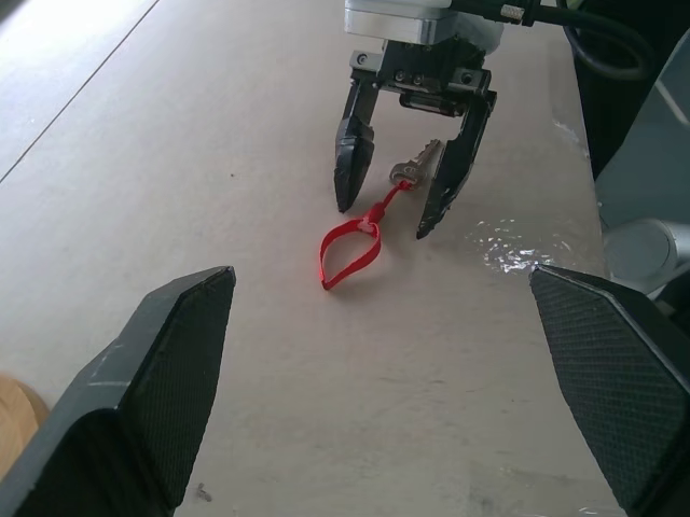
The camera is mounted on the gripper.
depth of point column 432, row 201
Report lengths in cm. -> 22.9cm
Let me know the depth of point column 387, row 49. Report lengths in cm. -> 22.1cm
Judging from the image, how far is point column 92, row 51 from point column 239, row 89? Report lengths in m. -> 0.156m
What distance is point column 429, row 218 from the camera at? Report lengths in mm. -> 233mm
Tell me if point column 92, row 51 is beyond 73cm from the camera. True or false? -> false
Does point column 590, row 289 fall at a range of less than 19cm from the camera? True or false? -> true
